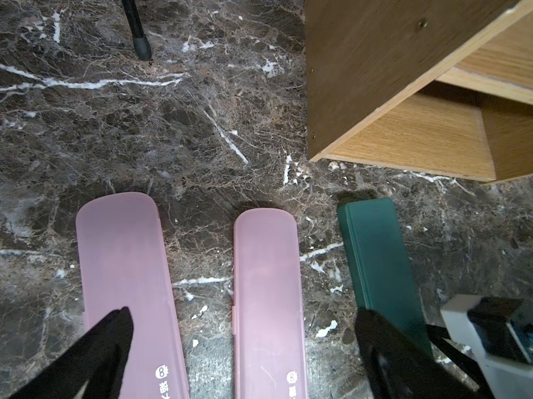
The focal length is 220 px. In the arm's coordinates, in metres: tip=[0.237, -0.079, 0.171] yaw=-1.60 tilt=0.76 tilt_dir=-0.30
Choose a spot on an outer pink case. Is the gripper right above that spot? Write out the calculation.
Outer pink case: pixel (124, 262)
Where the gripper would land: (213, 281)
Offset right in the image ≈ -0.087 m
Offset up in the image ≈ 0.020 m
Image right, in the arm's axes = (cos(yaw), sin(yaw)) = (cos(-1.60), sin(-1.60)) = (-0.029, -1.000)
Image up, in the arm's axes = (-sin(yaw), cos(yaw)) = (1.000, -0.029)
Move = offset right × image right + offset up × image up = -0.087 × (-0.029, -1.000) + 0.020 × (1.000, -0.029) = (0.023, 0.086) m
New position = tip + move = (0.237, -0.079) + (0.023, 0.086) = (0.260, 0.007) m
Length of the move = √(0.023² + 0.086²) = 0.089 m
Lined up (within 0.02 m)? 0.089 ≥ 0.02, so no
